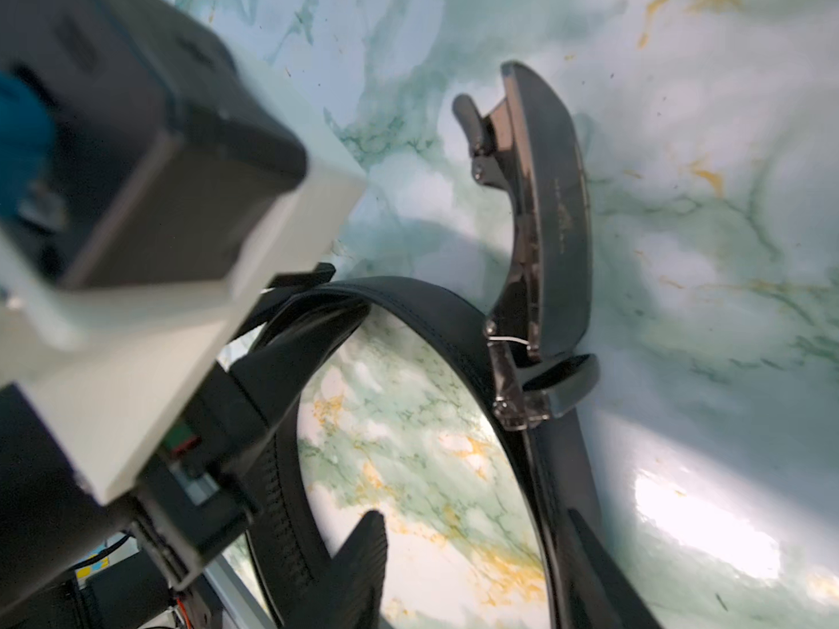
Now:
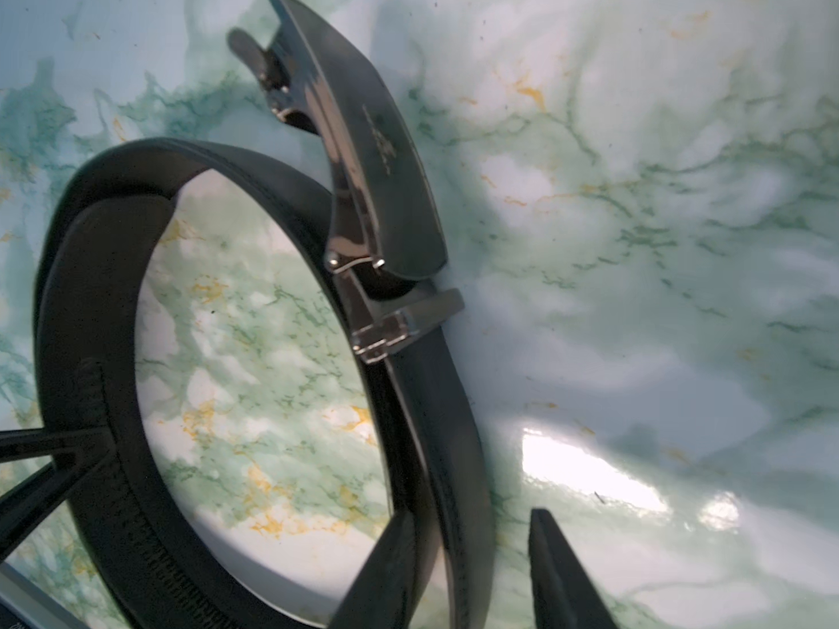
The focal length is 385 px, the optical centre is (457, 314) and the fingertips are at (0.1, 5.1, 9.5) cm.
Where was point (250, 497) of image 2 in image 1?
[362, 488]
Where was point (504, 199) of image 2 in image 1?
[659, 278]
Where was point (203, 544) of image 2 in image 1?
[312, 514]
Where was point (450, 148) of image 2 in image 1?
[605, 218]
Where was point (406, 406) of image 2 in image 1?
[536, 476]
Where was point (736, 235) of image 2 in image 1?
out of view
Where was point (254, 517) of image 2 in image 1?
[363, 506]
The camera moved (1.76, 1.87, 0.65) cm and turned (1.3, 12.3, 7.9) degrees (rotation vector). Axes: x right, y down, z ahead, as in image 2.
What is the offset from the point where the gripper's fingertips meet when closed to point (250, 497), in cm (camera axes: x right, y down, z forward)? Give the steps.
Same point in image 1: (362, 488)
Lens distortion: small
Corrected for the turn = (362, 488) rotated by (-1.3, -12.3, -7.9) degrees = (295, 531)
Disparity in x = 295 − 250 = 45 px
Pixels from centre = 295 − 457 = -162 px
Depth = (focal length × move right − pixels from centre × move ahead) ÷ disparity = (385 × 1.76 − (-162) × 0.65) ÷ 45 = (677.6 − (-105.3)) ÷ 45 = 782.9 ÷ 45 = 17.4 cm
Right of the camera ≈ -9.4 cm
Down from the camera ≈ 7.8 cm
From the fingertips = (right, down, depth) − fingertips = (-9.4, 7.8, 17.4) − (0.1, 5.1, 9.5) = (-9.5, 2.7, 7.9) cm
Between the fingers? no
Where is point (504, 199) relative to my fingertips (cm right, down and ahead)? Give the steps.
Same point in image 1: (659, 278)
Lens distortion: small, but non-square pixels can throw off triangulation
Depth ≈ 11.5 cm
Right of the camera ≈ 1.4 cm
Down from the camera ≈ -3.2 cm
From the fingertips = (right, down, depth) − fingertips = (1.4, -3.2, 11.5) − (0.1, 5.1, 9.5) = (1.3, -8.3, 2.0) cm
Between the fingers? no
